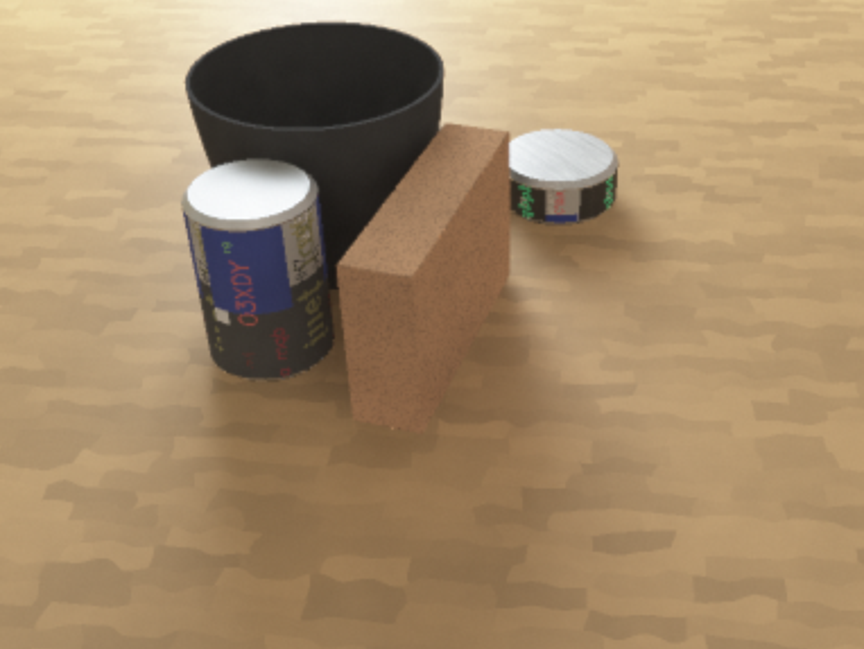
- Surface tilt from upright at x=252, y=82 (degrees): 8°
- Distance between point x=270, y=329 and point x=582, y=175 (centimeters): 26.1 cm
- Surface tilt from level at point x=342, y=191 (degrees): 81°
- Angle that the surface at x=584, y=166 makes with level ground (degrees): 1°
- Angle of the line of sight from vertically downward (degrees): 54°
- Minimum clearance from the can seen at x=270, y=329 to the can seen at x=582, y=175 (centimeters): 17.2 cm
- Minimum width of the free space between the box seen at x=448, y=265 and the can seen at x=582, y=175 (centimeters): 6.3 cm
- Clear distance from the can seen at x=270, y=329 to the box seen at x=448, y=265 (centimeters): 3.6 cm
